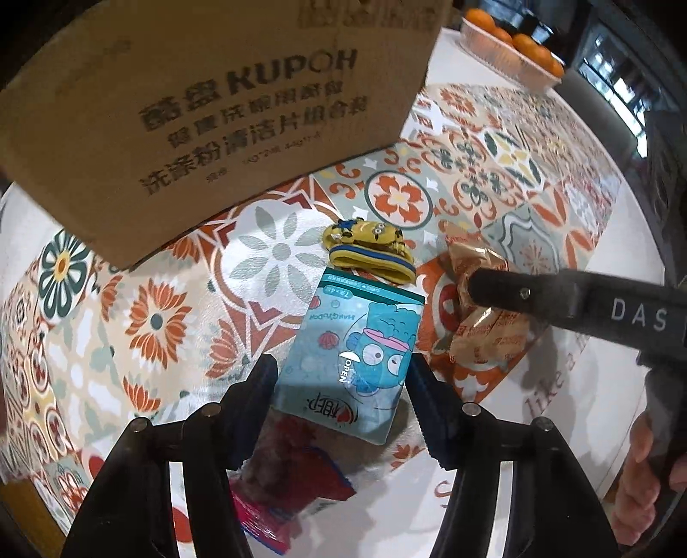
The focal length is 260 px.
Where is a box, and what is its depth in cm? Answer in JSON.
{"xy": [206, 120], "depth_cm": 8.7}
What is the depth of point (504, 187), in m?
0.20
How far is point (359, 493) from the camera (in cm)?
12.1
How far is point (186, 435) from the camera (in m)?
0.06
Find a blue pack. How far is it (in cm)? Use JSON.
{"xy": [352, 356], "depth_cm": 10.5}
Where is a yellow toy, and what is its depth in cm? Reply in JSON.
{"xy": [369, 251], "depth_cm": 13.8}
